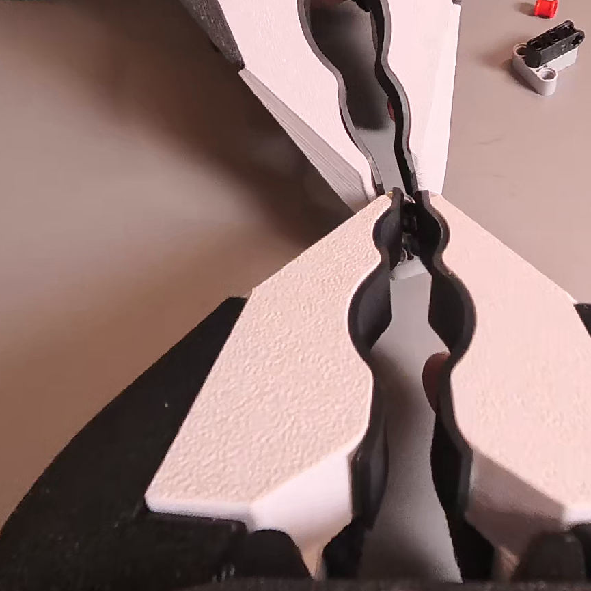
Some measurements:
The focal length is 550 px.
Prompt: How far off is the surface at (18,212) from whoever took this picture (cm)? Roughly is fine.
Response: That's 24 cm.

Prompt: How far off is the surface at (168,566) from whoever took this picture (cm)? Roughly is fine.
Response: That's 7 cm.

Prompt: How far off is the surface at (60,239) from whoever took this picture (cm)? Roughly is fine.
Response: That's 23 cm.

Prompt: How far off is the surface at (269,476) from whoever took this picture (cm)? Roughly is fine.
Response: That's 7 cm.

